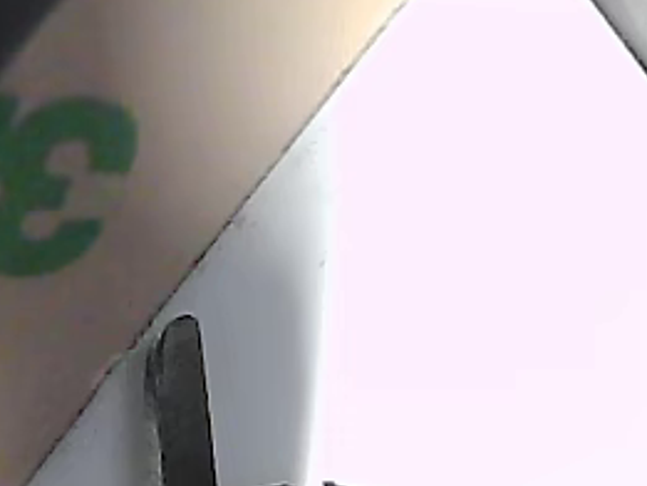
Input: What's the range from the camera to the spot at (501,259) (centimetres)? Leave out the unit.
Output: 13.7
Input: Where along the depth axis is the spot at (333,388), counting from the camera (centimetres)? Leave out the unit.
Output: 13.1
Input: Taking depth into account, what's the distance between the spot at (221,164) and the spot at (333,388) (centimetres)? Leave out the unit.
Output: 2.9
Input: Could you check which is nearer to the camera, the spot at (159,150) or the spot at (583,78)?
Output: spot at (159,150)
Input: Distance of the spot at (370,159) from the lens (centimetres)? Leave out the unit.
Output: 11.9
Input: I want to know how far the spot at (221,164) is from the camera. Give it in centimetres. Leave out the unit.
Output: 10.8
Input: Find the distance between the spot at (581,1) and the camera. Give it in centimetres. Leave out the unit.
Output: 12.6
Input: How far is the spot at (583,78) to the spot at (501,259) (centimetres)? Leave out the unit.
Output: 1.6
